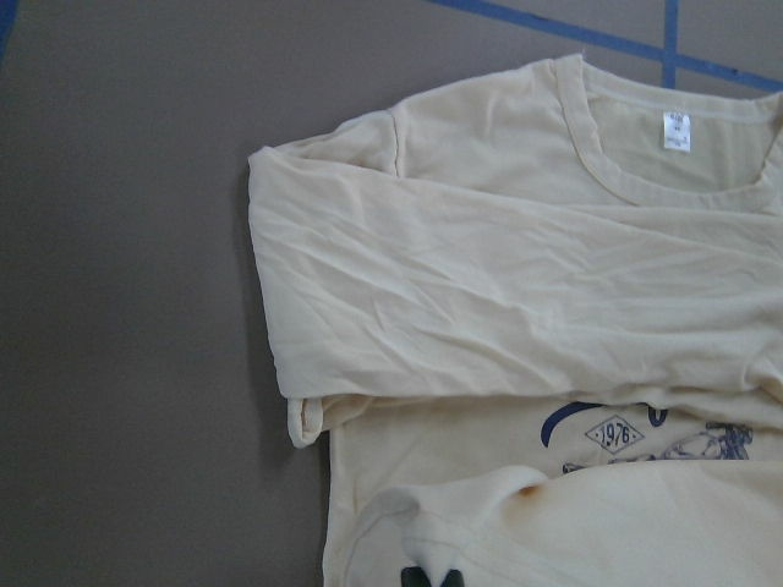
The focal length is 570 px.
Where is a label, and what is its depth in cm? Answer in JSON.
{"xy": [675, 121], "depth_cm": 37.6}
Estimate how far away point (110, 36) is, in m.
0.315
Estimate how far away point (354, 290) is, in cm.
31.7
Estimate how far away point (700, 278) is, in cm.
36.3
